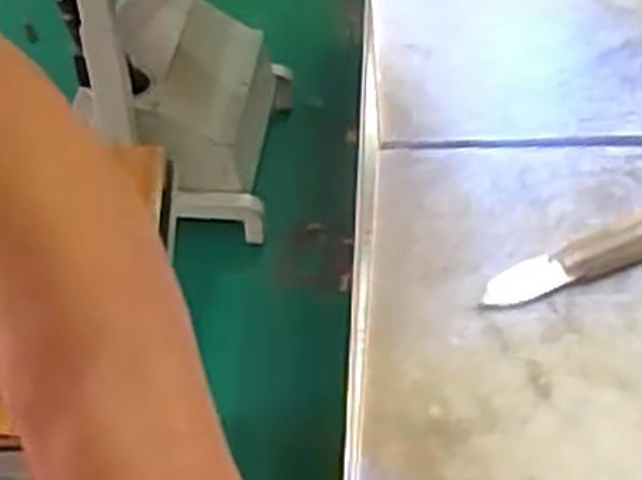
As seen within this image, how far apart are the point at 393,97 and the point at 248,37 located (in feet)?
3.711

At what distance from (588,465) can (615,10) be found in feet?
1.303

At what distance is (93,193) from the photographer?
0.384 m

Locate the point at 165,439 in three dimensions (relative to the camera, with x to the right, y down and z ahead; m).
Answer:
(-0.050, 0.065, 0.342)

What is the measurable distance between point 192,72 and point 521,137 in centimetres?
114.4

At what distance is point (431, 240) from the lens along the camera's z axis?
2.092 ft

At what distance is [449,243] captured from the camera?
0.633 metres

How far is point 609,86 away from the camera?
0.728 meters

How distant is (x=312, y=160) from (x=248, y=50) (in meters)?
0.218

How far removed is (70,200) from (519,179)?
0.362 metres

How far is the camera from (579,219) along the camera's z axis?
635 millimetres

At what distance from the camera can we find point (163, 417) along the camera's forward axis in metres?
0.346

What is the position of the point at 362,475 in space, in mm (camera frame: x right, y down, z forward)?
(20, 115, 517)

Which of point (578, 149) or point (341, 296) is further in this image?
point (341, 296)

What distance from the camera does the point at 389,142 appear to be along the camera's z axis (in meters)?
0.701

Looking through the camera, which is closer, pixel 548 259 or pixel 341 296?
pixel 548 259

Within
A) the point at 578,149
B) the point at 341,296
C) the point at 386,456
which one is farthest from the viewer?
the point at 341,296

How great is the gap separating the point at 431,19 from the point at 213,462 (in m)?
0.529

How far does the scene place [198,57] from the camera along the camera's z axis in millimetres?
1773

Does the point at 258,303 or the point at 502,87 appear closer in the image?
the point at 502,87

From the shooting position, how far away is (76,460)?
337 millimetres

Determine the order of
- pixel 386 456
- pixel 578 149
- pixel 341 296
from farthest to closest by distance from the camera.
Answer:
pixel 341 296 → pixel 578 149 → pixel 386 456

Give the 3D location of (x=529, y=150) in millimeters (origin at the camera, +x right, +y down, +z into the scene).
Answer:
(132, -56, 685)
